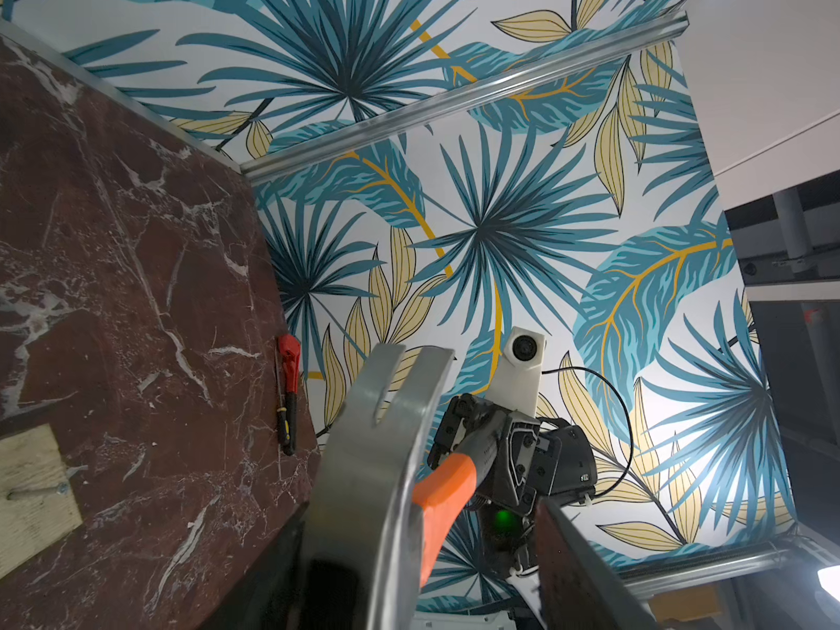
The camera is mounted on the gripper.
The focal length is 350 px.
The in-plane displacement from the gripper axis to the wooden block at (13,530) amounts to 0.28m left and 0.14m down.
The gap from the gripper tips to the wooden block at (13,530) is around 0.32m.
